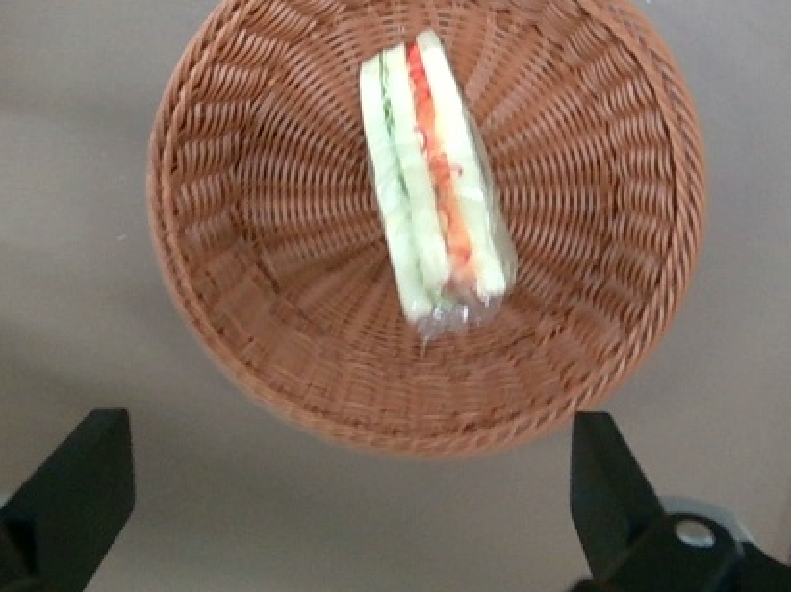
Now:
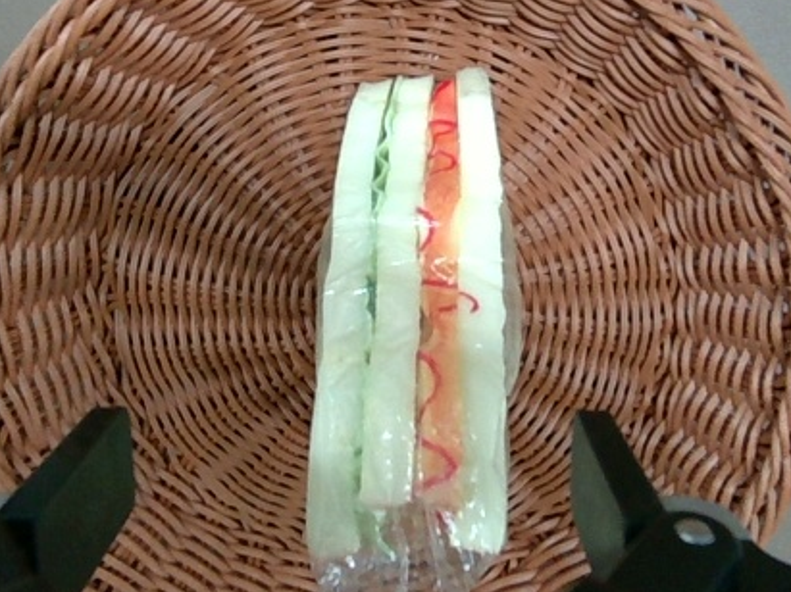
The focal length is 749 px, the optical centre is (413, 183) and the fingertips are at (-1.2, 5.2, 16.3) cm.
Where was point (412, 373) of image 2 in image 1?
[434, 216]
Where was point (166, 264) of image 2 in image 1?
[282, 211]
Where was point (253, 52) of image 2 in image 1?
[290, 63]
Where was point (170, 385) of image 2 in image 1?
[308, 285]
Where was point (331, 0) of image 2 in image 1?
[327, 15]
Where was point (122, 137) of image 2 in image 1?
[230, 141]
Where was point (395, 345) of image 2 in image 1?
[421, 204]
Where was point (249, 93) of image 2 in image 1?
[296, 90]
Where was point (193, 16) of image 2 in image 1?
[249, 55]
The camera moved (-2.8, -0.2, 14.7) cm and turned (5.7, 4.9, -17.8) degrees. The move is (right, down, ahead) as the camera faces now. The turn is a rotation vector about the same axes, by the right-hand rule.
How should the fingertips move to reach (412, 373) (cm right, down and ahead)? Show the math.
Match in image 1: (434, 216)
Lens distortion: small
With the camera's turn undone = (434, 216) rotated by (-5.7, -4.9, 17.8) degrees = (348, 285)
Shift in y = 285 − 373 = -88 px
Pixels from centre = 285 − 183 = 102 px
Depth = (focal length × move down − pixels from centre × move ahead) / shift = (749 × (-0.2) − 102 × 14.7) / (-88) = (-149.8 − 1499.4) / (-88) = -1649.2 / (-88) = 18.7 cm
Right of the camera = (x − centre x) × depth / focal length = (412 − 413) × 18.7 / 749 = 0.0 cm
Down from the camera = (y − centre y) × depth / focal length = (373 − 183) × 18.7 / 749 = 4.7 cm
From the fingertips = (right, down, depth) − fingertips = (0.0, 4.7, 18.7) − (-1.2, 5.2, 16.3) = (1.2, -0.5, 2.4) cm
If I closed now, would that point be between the fingertips? no
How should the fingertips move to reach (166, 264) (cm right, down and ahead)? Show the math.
Match in image 1: (282, 211)
Lens distortion: small
With the camera's turn undone = (282, 211) rotated by (-5.7, -4.9, 17.8) degrees = (201, 234)
Shift in x = 201 − 166 = 35 px
Pixels from centre = 201 − 413 = -212 px
Depth = (focal length × move right − pixels from centre × move ahead) / shift = (749 × (-2.8) − (-212) × 14.7) / 35 = (-2097.2 − (-3116.4)) / 35 = 1019.2 / 35 = 29.1 cm
Right of the camera = (x − centre x) × depth / focal length = (166 − 413) × 29.1 / 749 = -9.6 cm
Down from the camera = (y − centre y) × depth / focal length = (264 − 183) × 29.1 / 749 = 3.1 cm
From the fingertips = (right, down, depth) − fingertips = (-9.6, 3.1, 29.1) − (-1.2, 5.2, 16.3) = (-8.4, -2.1, 12.8) cm
If I closed now, would that point be between the fingertips? no
